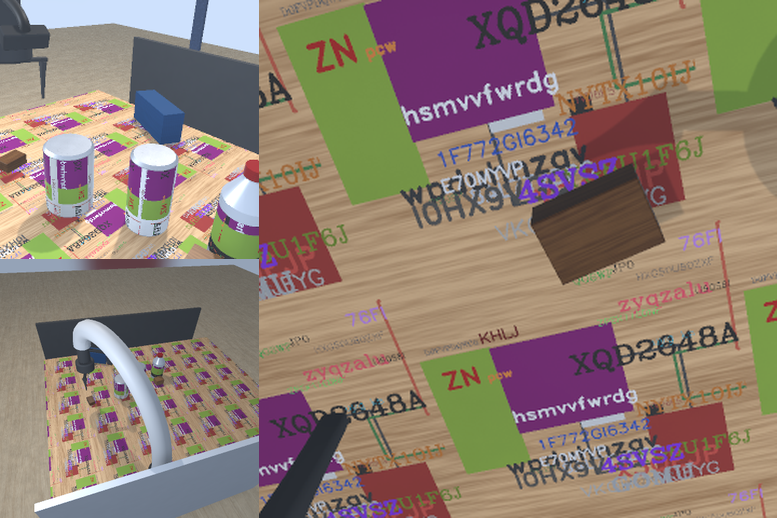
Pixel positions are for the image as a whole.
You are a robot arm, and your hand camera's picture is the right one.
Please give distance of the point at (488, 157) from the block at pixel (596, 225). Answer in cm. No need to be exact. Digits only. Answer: 5
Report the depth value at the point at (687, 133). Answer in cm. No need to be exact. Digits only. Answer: 24
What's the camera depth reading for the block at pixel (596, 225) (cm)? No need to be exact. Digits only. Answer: 24
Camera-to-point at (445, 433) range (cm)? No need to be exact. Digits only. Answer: 31
